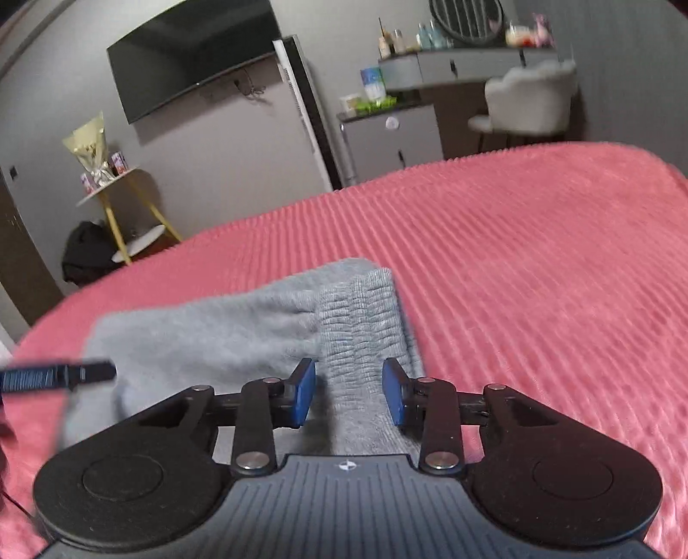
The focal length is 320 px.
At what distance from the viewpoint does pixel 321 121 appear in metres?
1.443

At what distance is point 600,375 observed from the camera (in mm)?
154

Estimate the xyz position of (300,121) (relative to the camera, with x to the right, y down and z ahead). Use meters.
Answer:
(-0.247, -0.959, 1.609)

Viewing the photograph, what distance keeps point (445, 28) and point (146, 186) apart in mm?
2000

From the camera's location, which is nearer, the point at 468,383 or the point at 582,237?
the point at 468,383

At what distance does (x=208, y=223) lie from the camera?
1.902m

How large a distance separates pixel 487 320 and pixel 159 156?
2.052 meters

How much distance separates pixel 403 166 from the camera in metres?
1.405

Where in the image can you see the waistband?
[366, 318]

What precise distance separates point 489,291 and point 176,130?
1.961m

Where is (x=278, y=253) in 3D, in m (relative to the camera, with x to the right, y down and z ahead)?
(-0.086, -0.052, 0.407)

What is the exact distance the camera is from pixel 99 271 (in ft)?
5.531

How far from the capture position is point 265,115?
1.571 m

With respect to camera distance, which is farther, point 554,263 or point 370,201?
point 370,201

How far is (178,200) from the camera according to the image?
1.788 metres

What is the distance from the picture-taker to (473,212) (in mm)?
359

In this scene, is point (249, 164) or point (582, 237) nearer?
point (582, 237)

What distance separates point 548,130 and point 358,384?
147.7 centimetres
